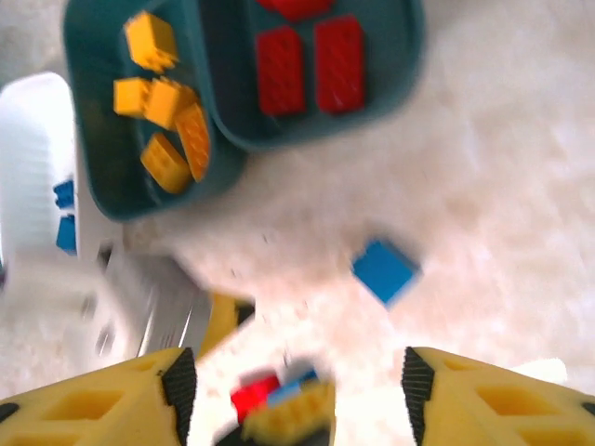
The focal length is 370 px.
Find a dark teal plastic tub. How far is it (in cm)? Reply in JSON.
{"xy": [125, 190], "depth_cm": 38.2}
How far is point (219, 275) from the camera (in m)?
0.38
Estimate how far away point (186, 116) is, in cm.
35.1
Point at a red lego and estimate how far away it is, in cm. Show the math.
Position in the image: (337, 36)
Edge pixels: (338, 18), (342, 111)
Size in the image = sqrt((342 - 338)^2 + (111 - 18)^2) = 93 px
Actual size: about 7.0 cm
Distance from the camera = focal length * actual size / size in the image = 370 * 7.0 / 93 = 27.8 cm
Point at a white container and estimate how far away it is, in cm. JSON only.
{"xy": [38, 157], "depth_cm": 47.5}
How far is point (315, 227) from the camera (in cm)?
32.4
